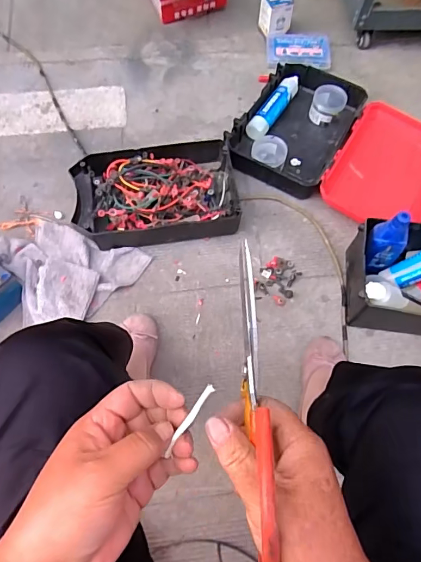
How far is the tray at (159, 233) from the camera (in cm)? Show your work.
Endpoints: (71, 220), (239, 198)
True size ~ 39.8 cm
Apparent size = sqrt((239 - 71)**2 + (220 - 198)**2) = 169 px
Focal length ~ 430 px
Distance = focal length * true size / apparent size = 430 * 39.8 / 169 = 101.3 cm
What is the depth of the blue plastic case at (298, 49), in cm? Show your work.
Endpoints: (266, 51), (330, 52)
True size ~ 18.6 cm
Apparent size = sqrt((330 - 266)**2 + (52 - 51)**2) = 64 px
Distance = focal length * true size / apparent size = 430 * 18.6 / 64 = 125.0 cm
